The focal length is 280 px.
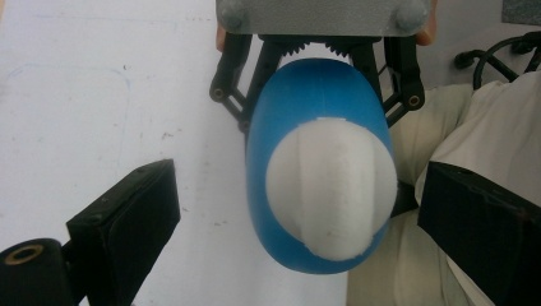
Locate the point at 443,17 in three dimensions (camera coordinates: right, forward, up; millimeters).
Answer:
(644, 1023, 508)

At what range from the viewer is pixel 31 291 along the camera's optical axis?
50 millimetres

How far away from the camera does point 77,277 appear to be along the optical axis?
61mm

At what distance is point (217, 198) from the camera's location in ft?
1.124

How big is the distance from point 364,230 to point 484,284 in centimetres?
3.5

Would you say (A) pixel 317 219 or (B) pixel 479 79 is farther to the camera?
(B) pixel 479 79

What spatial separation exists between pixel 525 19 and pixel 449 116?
960mm

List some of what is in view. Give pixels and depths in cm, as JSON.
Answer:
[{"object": "white cap", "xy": [331, 185], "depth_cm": 6.8}]

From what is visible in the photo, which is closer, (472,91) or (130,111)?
(130,111)

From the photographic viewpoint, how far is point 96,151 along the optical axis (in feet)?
1.167

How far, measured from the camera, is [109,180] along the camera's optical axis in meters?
0.351

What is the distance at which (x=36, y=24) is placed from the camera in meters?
0.375

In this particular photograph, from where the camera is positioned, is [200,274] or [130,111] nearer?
[200,274]

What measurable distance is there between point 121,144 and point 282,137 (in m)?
0.331

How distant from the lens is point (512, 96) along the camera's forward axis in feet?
1.233

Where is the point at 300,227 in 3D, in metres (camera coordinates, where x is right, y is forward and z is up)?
(0.008, 0.073, -0.020)

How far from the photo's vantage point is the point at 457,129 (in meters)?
0.406

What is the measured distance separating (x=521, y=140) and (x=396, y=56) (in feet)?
1.104
